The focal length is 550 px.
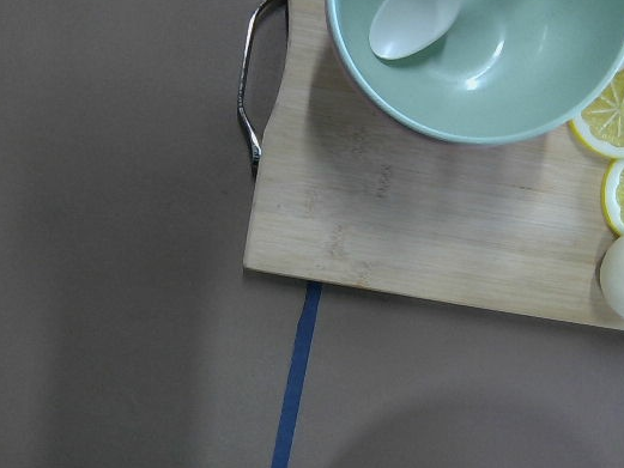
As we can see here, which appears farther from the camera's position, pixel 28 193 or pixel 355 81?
pixel 28 193

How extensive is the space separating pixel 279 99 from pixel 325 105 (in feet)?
0.084

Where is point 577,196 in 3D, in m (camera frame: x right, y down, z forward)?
(0.153, -0.021, 0.316)

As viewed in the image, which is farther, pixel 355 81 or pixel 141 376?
pixel 141 376

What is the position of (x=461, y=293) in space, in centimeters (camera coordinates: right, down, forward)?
(8.6, 3.4, 31.9)

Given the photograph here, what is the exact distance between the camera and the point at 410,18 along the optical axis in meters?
0.275

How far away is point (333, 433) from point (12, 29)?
0.975ft

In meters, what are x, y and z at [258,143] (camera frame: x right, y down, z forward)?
(-0.031, -0.052, 0.315)

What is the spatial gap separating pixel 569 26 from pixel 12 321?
338 mm

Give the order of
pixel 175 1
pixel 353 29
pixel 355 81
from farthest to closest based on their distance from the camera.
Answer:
pixel 175 1 > pixel 353 29 > pixel 355 81

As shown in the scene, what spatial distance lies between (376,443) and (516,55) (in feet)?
0.762

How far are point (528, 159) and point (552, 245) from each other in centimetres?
5.2

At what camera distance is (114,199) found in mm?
318

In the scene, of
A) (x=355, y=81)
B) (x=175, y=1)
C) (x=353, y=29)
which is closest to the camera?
(x=355, y=81)

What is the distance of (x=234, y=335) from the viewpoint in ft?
1.069

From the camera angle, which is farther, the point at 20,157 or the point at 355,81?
the point at 20,157

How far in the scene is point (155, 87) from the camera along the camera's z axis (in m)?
0.314

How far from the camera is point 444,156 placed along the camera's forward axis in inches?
12.27

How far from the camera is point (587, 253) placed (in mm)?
319

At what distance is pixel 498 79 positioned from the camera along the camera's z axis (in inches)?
11.14

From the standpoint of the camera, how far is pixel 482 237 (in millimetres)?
316

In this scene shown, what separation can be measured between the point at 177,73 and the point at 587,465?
1.107 ft

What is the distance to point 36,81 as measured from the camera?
1.024 ft
